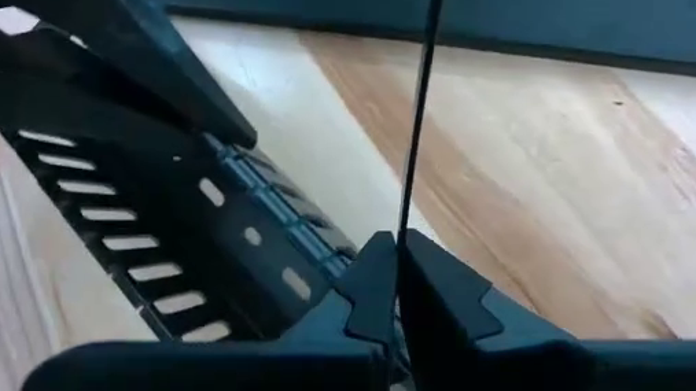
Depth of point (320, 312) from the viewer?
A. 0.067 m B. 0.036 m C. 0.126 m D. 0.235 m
A.
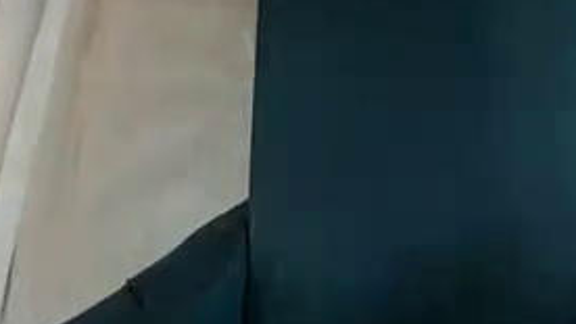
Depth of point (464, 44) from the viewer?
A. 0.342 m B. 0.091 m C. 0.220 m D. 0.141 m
B.
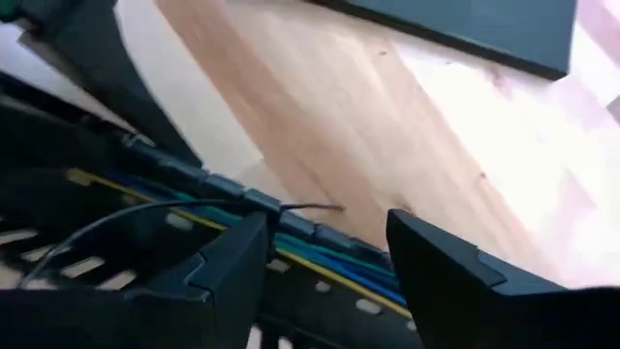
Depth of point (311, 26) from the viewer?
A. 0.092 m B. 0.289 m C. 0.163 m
C.
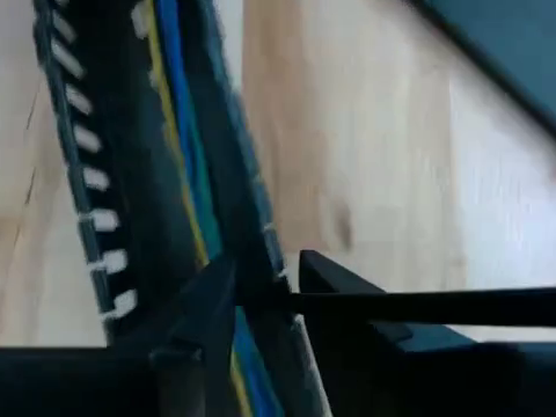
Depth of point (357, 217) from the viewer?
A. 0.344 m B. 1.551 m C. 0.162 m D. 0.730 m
C.
